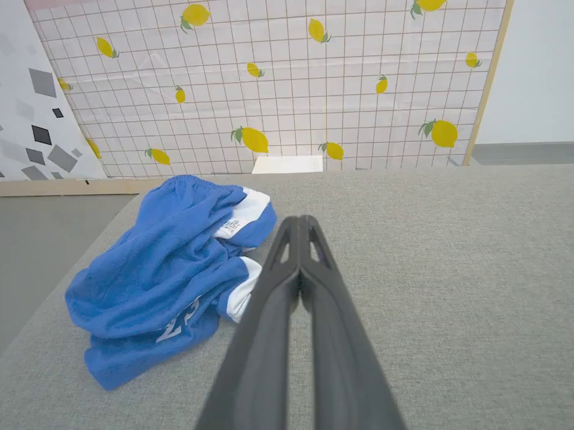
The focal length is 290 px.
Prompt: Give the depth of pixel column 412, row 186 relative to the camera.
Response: Close to 39.3 centimeters.

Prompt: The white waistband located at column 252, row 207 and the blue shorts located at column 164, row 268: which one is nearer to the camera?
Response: The blue shorts is nearer.

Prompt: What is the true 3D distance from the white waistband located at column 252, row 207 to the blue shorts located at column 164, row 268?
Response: Approximately 10.6 centimeters.

